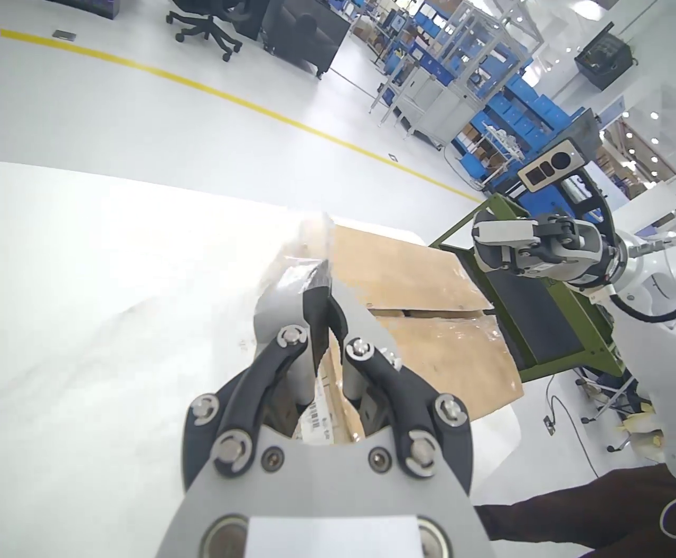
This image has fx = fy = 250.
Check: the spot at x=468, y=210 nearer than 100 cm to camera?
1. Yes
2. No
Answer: 2
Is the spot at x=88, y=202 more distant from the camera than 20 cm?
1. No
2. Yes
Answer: 2
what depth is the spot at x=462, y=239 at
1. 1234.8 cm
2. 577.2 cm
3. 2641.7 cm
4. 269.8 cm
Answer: 4
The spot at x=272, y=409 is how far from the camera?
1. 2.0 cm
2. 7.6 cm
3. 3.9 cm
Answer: 2
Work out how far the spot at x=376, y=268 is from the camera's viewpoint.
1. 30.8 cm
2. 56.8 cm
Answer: 1
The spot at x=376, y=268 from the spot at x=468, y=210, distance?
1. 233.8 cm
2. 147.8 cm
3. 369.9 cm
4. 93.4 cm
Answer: 3
